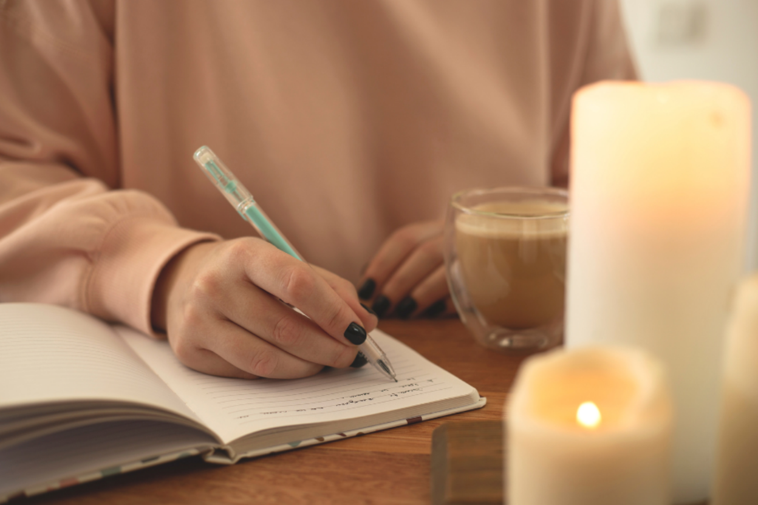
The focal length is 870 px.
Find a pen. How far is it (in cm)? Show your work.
Location: (269, 234)
Edge pixels: (197, 150), (395, 379)
Size in the image = sqrt((395 - 197)^2 + (379 - 150)^2) = 303 px
Real size ≈ 14.5 cm
Depth = focal length * real size / size in the image = 870 * 14.5 / 303 = 41.6 cm
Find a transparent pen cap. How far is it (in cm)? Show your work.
Location: (222, 178)
Edge pixels: (198, 149), (245, 204)
Size in the image = sqrt((245 - 198)^2 + (204 - 149)^2) = 72 px
Real size ≈ 3.4 cm
Depth = focal length * real size / size in the image = 870 * 3.4 / 72 = 41.1 cm
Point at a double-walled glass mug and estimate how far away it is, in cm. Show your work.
Location: (509, 264)
Edge pixels: (501, 189), (516, 349)
Size in the image = sqrt((516 - 501)^2 + (349 - 189)^2) = 161 px
Real size ≈ 7.8 cm
Depth = focal length * real size / size in the image = 870 * 7.8 / 161 = 42.1 cm
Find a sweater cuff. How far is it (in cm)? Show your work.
Location: (133, 268)
Edge pixels: (98, 315), (168, 224)
Size in the image = sqrt((168 - 98)^2 + (315 - 224)^2) = 115 px
Real size ≈ 5.9 cm
Depth = focal length * real size / size in the image = 870 * 5.9 / 115 = 44.6 cm
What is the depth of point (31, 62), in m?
0.520
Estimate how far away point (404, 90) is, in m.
0.583
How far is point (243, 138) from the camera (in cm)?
56.5
